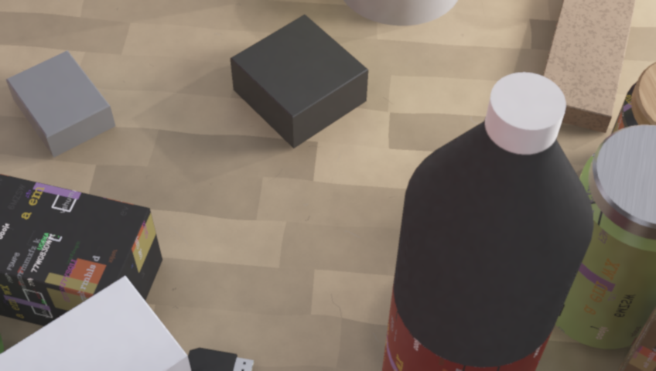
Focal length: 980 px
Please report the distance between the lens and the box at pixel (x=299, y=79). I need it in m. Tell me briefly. Approximately 0.757 m.
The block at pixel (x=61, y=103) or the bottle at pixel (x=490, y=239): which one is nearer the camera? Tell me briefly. It looks like the bottle is nearer.
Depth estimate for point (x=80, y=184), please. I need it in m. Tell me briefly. Estimated at 0.747 m.
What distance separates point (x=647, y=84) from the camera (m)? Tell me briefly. 0.666 m, roughly.
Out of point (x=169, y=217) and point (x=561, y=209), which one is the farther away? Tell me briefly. Point (x=169, y=217), it's more distant.
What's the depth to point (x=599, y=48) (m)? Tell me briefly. It's about 0.804 m away.
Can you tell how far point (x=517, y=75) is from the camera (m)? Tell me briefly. Roughly 0.400 m.
